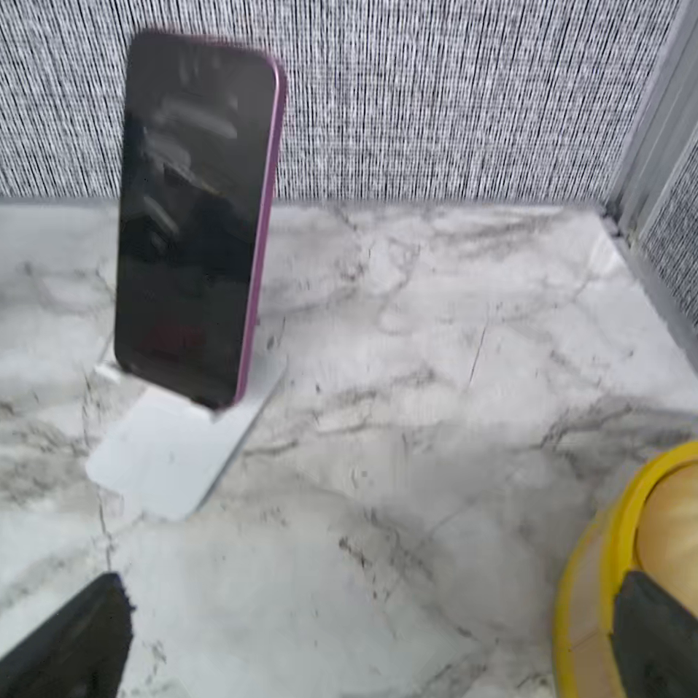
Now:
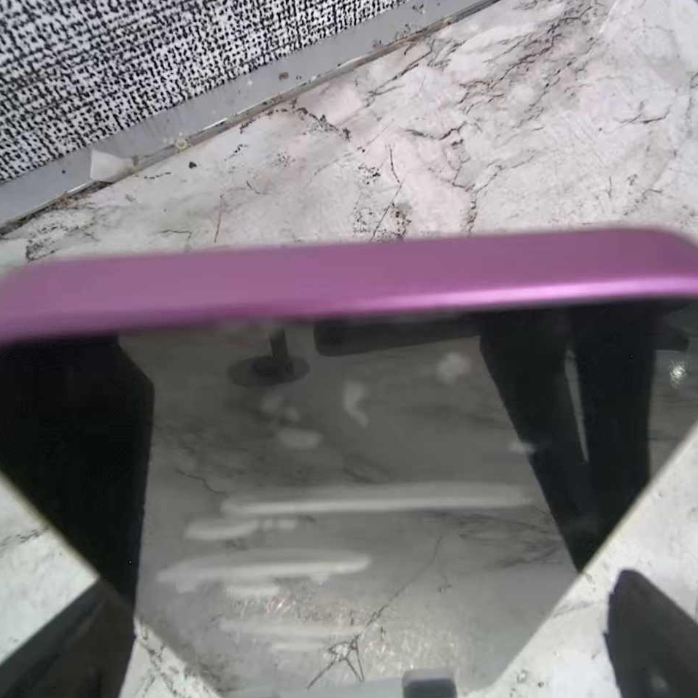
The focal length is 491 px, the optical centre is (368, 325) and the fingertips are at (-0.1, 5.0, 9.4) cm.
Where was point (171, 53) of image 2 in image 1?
[287, 169]
